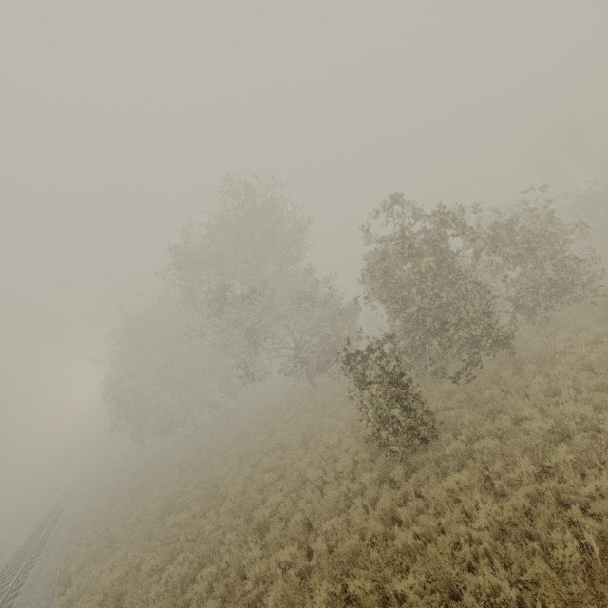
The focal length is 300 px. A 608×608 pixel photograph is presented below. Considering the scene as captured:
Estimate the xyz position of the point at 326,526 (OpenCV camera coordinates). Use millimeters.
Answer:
(556, 5545, 7566)

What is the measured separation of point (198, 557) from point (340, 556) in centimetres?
529

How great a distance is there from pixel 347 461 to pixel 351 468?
393mm

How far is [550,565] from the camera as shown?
4.32 m

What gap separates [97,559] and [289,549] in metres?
12.4

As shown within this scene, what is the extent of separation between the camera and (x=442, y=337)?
11500 millimetres

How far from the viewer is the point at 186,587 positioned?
850cm

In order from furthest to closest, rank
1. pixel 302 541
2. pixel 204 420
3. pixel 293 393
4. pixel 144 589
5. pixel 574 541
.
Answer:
1. pixel 204 420
2. pixel 293 393
3. pixel 144 589
4. pixel 302 541
5. pixel 574 541

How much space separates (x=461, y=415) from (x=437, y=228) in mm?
6345

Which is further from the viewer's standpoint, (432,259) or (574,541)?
(432,259)

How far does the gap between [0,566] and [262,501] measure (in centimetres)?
2390

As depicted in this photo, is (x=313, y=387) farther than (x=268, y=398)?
No

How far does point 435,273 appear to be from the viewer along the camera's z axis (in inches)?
404

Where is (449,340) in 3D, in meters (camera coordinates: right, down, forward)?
(5.39, 1.35, 11.23)

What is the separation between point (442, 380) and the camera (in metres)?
13.3

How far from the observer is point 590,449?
595cm

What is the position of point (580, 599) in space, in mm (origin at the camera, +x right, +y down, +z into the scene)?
(3544, 3787, 3891)

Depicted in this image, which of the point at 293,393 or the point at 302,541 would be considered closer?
the point at 302,541

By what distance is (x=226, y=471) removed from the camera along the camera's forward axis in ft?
52.9

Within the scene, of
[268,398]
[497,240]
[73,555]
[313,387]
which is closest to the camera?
[497,240]

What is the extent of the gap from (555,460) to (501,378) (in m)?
5.29

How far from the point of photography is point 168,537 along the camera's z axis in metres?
12.4

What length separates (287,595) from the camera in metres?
6.41
